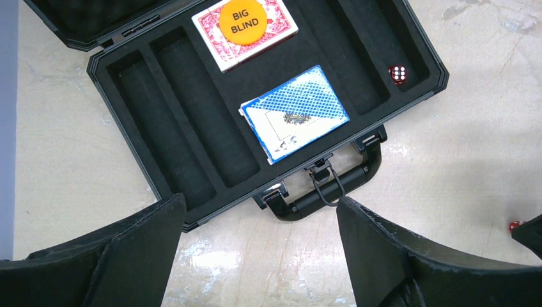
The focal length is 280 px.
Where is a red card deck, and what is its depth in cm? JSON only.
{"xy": [213, 54], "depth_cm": 28.2}
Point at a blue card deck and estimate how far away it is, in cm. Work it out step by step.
Location: (296, 112)
Edge pixels: (256, 135), (334, 91)
Apparent size = sqrt((334 - 256)^2 + (135 - 91)^2) = 90 px
True size: about 9.1 cm
Depth = focal length * true size / apparent size = 280 * 9.1 / 90 = 28.3 cm
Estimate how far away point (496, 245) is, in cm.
34.4
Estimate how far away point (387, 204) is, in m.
0.342
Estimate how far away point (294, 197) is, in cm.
33.8
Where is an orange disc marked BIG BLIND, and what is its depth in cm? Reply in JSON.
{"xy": [241, 21], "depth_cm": 27.9}
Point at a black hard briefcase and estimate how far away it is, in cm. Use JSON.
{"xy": [192, 122], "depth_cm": 29.7}
